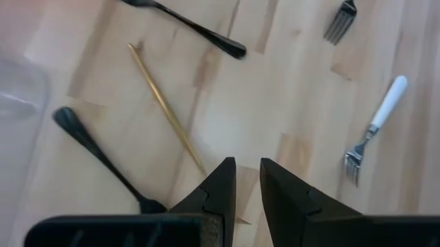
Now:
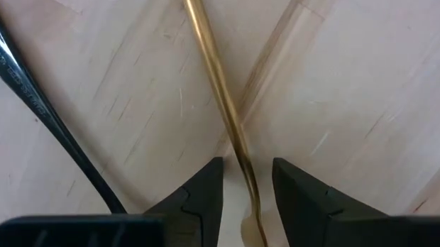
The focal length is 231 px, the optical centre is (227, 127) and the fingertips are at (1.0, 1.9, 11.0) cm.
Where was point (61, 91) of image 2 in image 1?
[104, 143]
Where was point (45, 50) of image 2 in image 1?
[95, 127]
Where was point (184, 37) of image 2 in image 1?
[158, 110]
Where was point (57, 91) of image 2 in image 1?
[102, 144]
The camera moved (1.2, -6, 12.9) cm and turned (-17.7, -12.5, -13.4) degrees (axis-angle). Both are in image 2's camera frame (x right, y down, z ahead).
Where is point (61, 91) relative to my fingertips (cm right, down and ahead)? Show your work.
Match in image 1: (104, 143)
Lens distortion: small
Corrected for the turn = (104, 143) rotated by (17.7, 12.5, 13.4) degrees = (167, 50)
Shift in x = 167 - 61 = 106 px
Pixels from centre = 167 - 227 = -60 px
Depth = (focal length * move right - pixels from centre * move ahead) / shift = (231 * 1.2 - (-60) * 12.9) / 106 = (277.2 - (-774)) / 106 = 1051.2 / 106 = 9.9 cm
Right of the camera = (x - centre x) * depth / focal length = (61 - 227) * 9.9 / 231 = -7.1 cm
Down from the camera = (y - centre y) * depth / focal length = (91 - 127) * 9.9 / 231 = -1.5 cm
Offset = (right, down, depth) - fingertips = (-7.1, -1.5, 9.9) - (1.0, 1.9, 11.0) = (-8.1, -3.4, -1.1) cm
Would closing now pinch that exact spot? no
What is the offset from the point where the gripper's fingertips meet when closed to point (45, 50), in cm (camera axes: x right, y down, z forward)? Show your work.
Match in image 1: (95, 127)
Lens distortion: small
Corrected for the turn = (95, 127) rotated by (17.7, 12.5, 13.4) degrees = (161, 32)
Shift in x = 161 - 45 = 116 px
Pixels from centre = 161 - 227 = -66 px
Depth = (focal length * move right - pixels from centre * move ahead) / shift = (231 * 1.2 - (-66) * 12.9) / 116 = (277.2 - (-851.4)) / 116 = 1128.6 / 116 = 9.7 cm
Right of the camera = (x - centre x) * depth / focal length = (45 - 227) * 9.7 / 231 = -7.6 cm
Down from the camera = (y - centre y) * depth / focal length = (50 - 127) * 9.7 / 231 = -3.2 cm
Offset = (right, down, depth) - fingertips = (-7.6, -3.2, 9.7) - (1.0, 1.9, 11.0) = (-8.6, -5.1, -1.3) cm
Would closing now pinch that exact spot? no
